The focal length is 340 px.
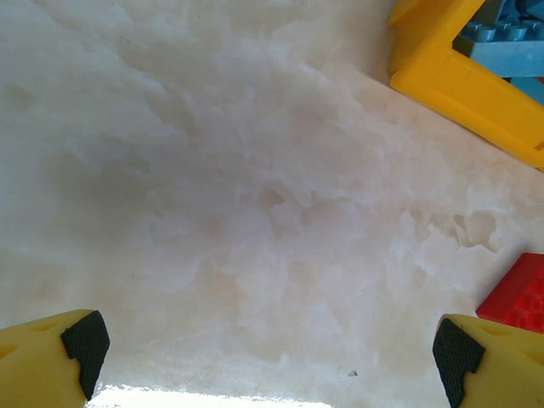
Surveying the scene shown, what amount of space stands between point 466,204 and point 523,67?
8.6 centimetres

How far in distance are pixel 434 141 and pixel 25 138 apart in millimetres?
225

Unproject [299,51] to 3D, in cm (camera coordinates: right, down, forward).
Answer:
(1.9, -8.7, 18.6)

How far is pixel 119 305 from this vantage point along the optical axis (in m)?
0.149

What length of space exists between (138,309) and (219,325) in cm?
3.9

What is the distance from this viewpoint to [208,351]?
6.37 inches

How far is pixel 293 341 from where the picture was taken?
0.581 ft

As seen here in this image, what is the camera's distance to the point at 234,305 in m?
0.167

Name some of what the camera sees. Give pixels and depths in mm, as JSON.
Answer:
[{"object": "pale marbled table", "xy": [256, 213], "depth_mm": 173}]

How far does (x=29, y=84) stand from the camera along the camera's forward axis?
141 mm

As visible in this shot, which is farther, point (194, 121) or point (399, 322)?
point (399, 322)

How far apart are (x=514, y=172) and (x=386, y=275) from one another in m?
0.135

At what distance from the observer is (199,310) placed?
161 millimetres

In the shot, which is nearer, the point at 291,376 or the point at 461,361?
the point at 461,361

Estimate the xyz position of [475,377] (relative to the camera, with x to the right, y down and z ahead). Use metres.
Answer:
(0.048, 0.039, 0.076)

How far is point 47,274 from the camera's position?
140mm

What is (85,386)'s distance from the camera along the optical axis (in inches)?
3.37

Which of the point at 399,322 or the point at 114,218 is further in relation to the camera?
the point at 399,322
